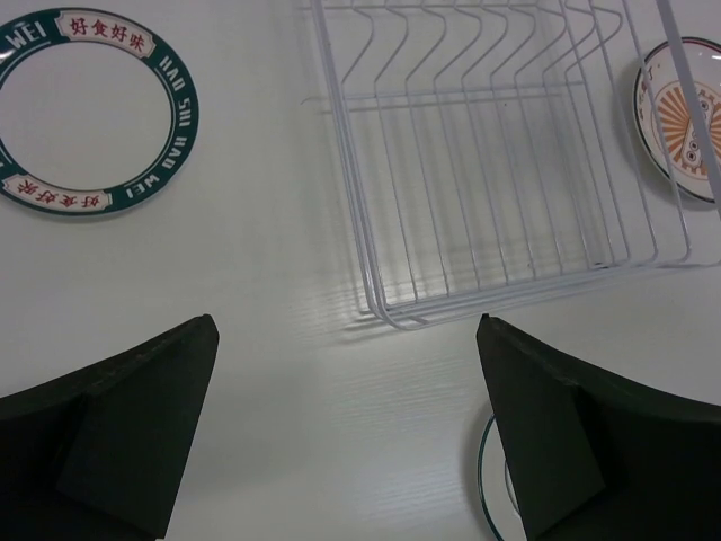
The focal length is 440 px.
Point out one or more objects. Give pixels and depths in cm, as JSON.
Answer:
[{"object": "dark patterned-rim plate", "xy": [85, 107], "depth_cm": 36.5}]

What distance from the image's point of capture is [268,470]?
35.4 centimetres

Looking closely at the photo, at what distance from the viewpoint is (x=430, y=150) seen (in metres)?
0.429

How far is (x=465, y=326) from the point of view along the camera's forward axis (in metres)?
0.409

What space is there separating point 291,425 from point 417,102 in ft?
1.058

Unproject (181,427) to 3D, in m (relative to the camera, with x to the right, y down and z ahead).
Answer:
(-0.050, 0.043, 0.119)

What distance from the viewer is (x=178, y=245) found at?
36.5 centimetres

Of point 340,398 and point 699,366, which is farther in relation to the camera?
point 699,366

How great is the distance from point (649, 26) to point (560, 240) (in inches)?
11.85

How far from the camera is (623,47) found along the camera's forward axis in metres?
0.502

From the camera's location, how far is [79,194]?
0.352 metres

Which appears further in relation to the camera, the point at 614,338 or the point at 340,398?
the point at 614,338

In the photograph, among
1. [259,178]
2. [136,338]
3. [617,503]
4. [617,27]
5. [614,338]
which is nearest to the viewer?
[617,503]

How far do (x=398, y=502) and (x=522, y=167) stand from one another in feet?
1.106

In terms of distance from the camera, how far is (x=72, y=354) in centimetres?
33.7

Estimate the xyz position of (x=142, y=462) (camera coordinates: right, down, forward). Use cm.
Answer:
(-5.0, 4.3, 9.9)

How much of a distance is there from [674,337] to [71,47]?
63.1cm

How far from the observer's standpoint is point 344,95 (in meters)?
0.419
